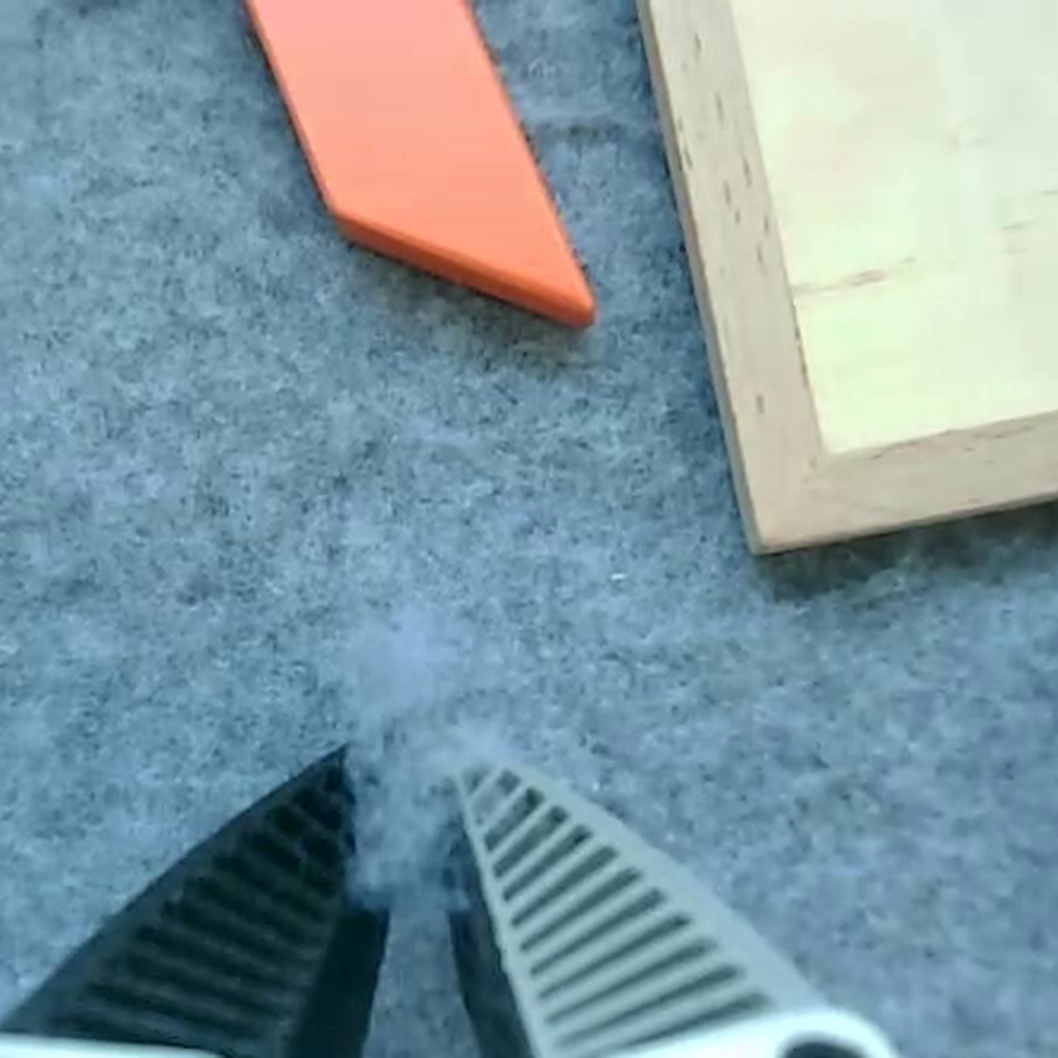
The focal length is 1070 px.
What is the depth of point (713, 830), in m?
0.126
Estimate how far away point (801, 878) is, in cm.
12.5
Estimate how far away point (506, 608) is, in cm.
13.2
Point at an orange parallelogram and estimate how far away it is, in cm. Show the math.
Position in the image: (422, 160)
Edges: (325, 202), (516, 121)
Apparent size = √((516 - 325)² + (202 - 121)²) = 207 px
True size ≈ 2.4 cm
Depth = focal length · true size / apparent size = 1070 · 2.4 / 207 = 12.4 cm
